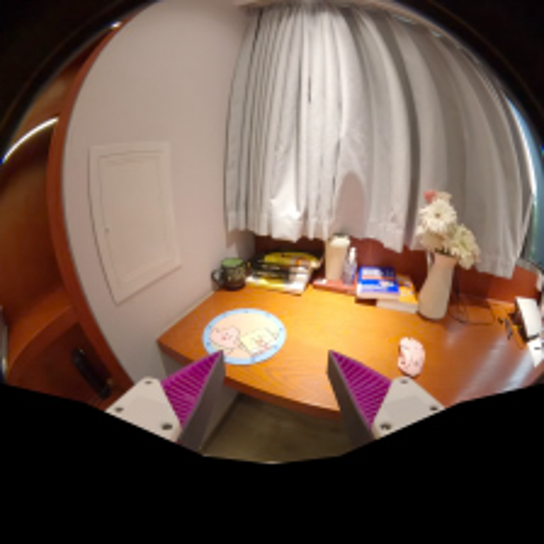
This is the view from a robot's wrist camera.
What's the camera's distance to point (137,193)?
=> 386 mm
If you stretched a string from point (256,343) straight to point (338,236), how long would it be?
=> 440 mm
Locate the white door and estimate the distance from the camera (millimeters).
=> (134,207), 391 mm
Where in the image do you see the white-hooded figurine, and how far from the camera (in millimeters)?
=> No white-hooded figurine in view, so I can't say.
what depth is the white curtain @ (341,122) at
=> 497 mm
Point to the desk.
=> (316,341)
